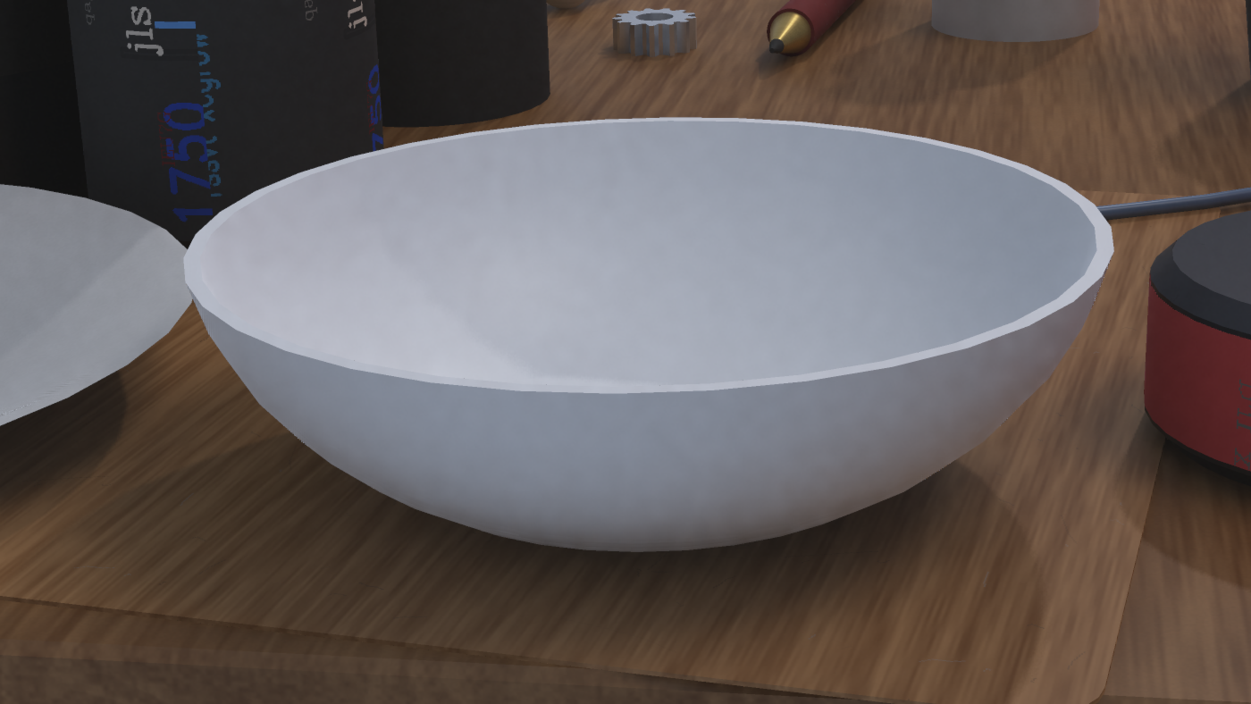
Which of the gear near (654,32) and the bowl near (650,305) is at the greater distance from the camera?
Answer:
the gear
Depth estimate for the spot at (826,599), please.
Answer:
~15.9 in
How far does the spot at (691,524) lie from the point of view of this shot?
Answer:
~15.3 in
